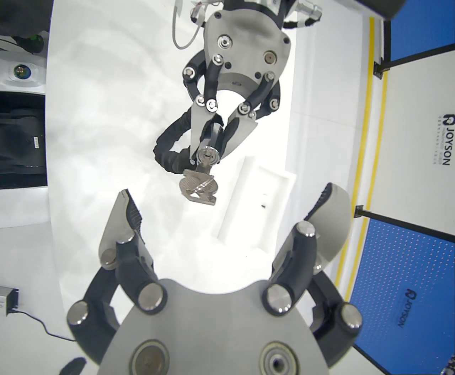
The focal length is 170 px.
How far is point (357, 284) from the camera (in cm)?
180.7
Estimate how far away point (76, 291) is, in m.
0.369
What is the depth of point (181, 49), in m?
0.377
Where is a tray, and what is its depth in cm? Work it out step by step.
Pixel: (255, 213)
Endpoints: (230, 198), (284, 213)
Apparent size = √((284 − 230)² + (213 − 198)²) = 56 px
Physical size ≈ 16.9 cm
Depth = focal length × physical size / apparent size = 170 × 16.9 / 56 = 51.3 cm
